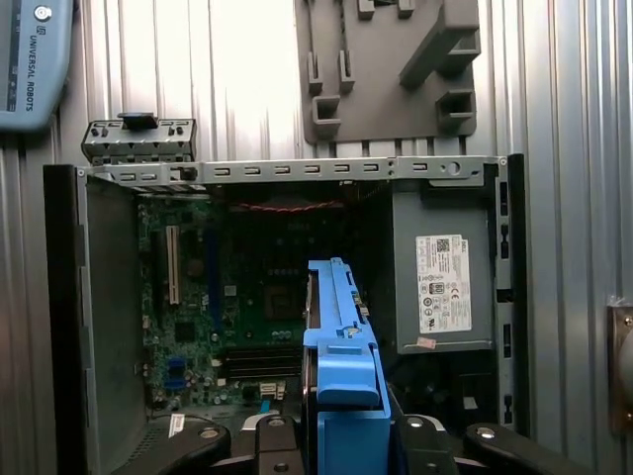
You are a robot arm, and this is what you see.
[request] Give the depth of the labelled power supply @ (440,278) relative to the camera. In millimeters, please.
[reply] 312
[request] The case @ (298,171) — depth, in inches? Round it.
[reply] 11
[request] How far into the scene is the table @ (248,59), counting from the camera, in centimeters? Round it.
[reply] 46
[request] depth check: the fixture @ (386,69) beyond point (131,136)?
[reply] yep
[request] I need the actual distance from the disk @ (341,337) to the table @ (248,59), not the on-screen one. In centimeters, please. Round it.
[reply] 42
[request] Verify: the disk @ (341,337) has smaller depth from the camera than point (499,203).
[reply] yep
